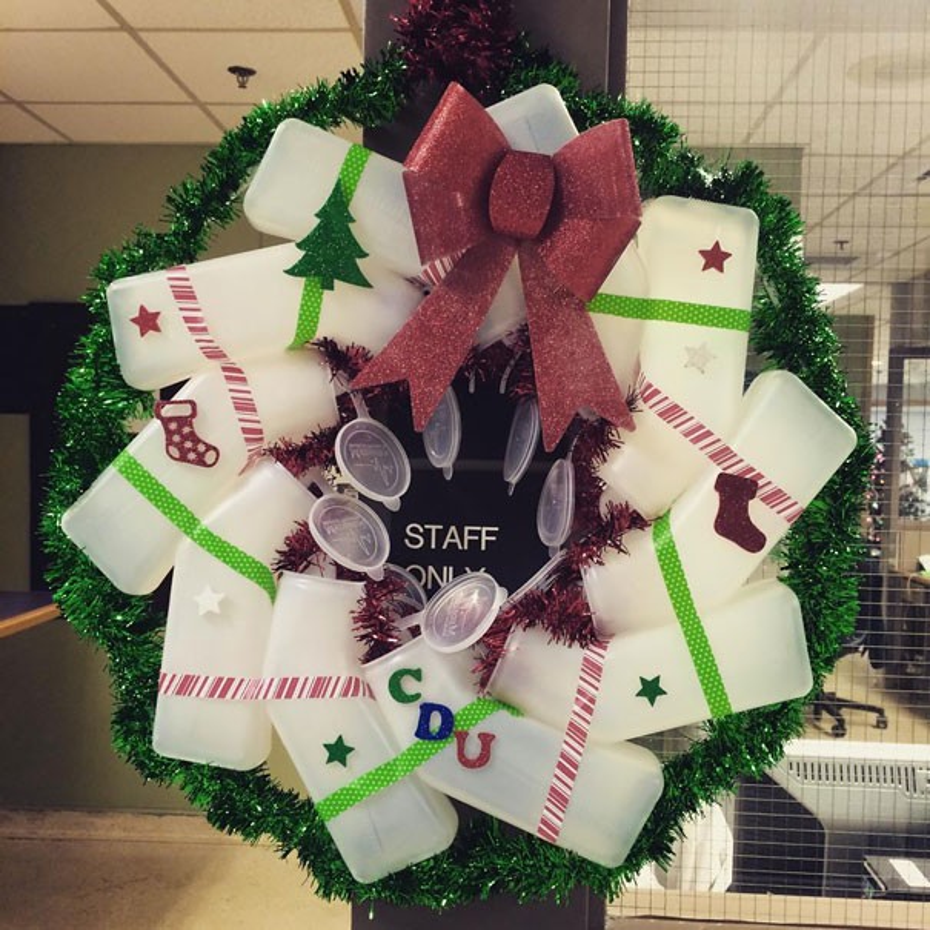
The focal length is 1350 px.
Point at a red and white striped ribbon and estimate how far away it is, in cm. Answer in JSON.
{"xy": [263, 687], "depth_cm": 120.3}
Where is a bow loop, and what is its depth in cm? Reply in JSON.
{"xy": [452, 176], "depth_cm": 112.1}
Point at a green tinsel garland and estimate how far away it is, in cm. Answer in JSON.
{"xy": [142, 623], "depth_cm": 126.9}
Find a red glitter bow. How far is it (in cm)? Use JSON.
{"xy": [500, 229], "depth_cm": 113.5}
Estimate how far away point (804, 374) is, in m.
1.211
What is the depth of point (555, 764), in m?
1.185
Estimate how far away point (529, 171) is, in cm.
112.8
